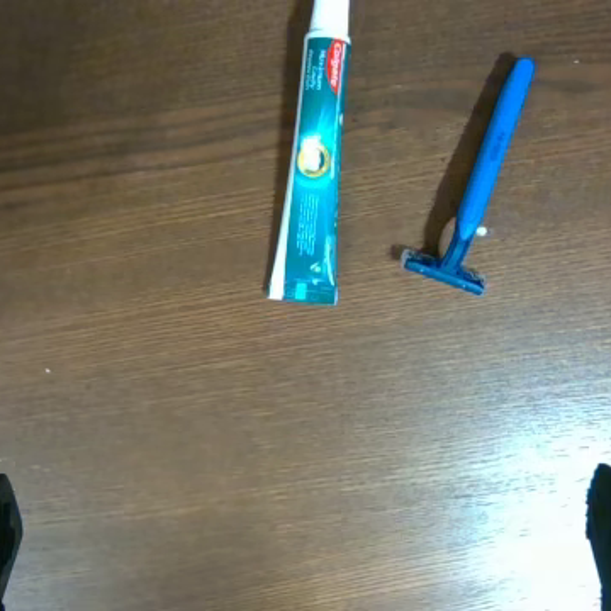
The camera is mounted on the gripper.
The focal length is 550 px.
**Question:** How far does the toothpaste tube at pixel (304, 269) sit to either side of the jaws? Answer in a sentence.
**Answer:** The TCP must translate sideways to align with the toothpaste tube at pixel (304, 269), by 0.010m to the right.

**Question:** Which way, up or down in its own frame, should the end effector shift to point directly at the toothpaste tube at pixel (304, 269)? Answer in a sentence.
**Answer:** For pointing at the toothpaste tube at pixel (304, 269), the required vertical shift in the gripper's frame is down.

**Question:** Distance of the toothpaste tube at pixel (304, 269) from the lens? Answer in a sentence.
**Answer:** Measured from the camera, the toothpaste tube at pixel (304, 269) is 0.273m away.

